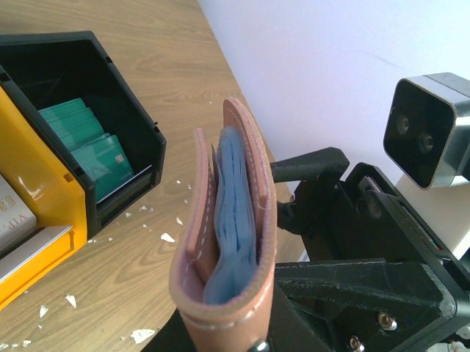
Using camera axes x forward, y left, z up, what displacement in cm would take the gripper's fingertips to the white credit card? 15.2, 18.9, 0.0
